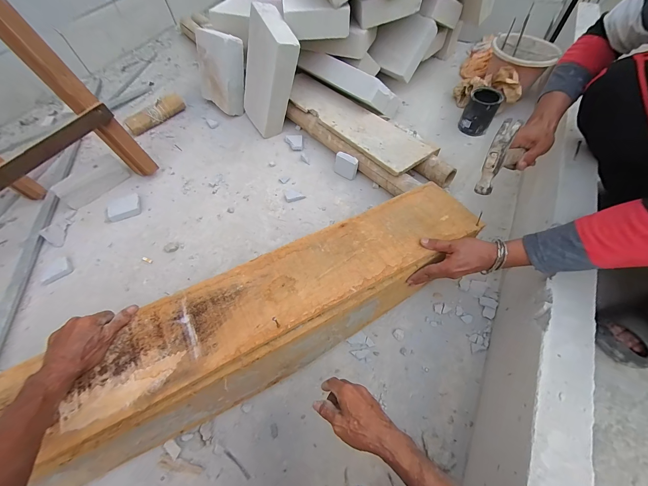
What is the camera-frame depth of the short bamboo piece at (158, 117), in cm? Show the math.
Edge pixels: (128, 129), (181, 98)
True size across the line of sight: about 24.9 cm
Apparent size = sqrt((181 - 128)^2 + (129 - 98)^2) = 61 px
Focal length: about 270 px
Distance from the camera = focal length * true size / apparent size = 270 * 24.9 / 61 = 110.2 cm
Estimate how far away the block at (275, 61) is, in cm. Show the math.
Edge pixels: (273, 5), (264, 138)
True size across the line of sight: about 45.8 cm
Apparent size = sqrt((273 - 264)^2 + (138 - 5)^2) = 133 px
Distance from the camera = focal length * true size / apparent size = 270 * 45.8 / 133 = 93.0 cm
